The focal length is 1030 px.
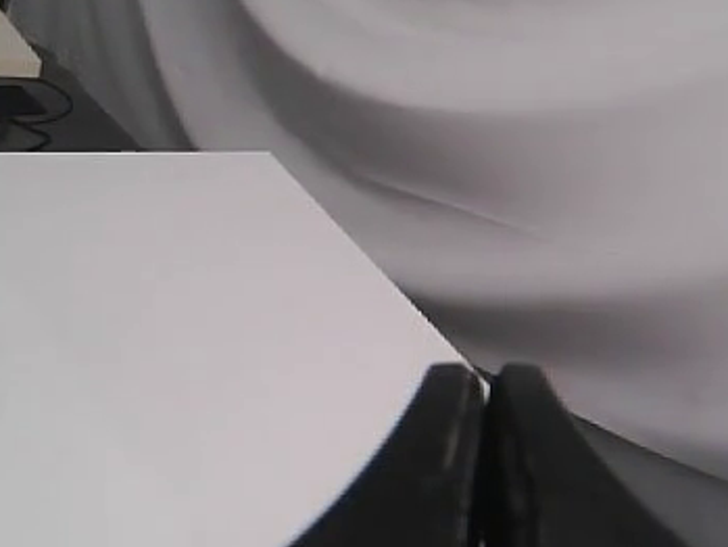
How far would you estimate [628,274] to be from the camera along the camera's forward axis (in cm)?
101.6

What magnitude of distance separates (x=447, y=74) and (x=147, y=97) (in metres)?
0.758

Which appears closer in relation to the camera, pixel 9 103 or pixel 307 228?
pixel 307 228

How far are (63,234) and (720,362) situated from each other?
0.624 meters

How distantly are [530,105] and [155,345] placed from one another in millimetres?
452

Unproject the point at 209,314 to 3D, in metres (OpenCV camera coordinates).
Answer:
(-0.133, 0.035, 0.918)

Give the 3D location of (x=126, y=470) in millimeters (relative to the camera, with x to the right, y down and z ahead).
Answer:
(-161, 134, 742)

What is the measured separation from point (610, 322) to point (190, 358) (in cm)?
44.3

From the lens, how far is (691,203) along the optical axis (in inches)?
37.45

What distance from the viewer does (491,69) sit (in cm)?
108.7

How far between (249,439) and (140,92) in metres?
1.091

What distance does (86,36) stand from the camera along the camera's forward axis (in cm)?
192.3

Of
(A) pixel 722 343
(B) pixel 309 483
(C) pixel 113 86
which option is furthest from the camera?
(C) pixel 113 86

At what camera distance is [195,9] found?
1537mm

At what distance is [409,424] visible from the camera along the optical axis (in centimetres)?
9.8

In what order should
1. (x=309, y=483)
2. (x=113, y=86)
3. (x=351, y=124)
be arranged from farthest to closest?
(x=113, y=86) → (x=351, y=124) → (x=309, y=483)

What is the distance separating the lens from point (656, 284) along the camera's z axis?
39.14 inches

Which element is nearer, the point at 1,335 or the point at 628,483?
the point at 1,335

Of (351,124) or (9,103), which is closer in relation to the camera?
(351,124)

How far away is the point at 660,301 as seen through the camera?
1002 millimetres

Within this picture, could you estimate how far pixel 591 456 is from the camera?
9.1cm

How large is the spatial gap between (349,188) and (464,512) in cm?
125.1

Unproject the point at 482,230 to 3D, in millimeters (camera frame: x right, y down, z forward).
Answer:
(135, -48, 1161)
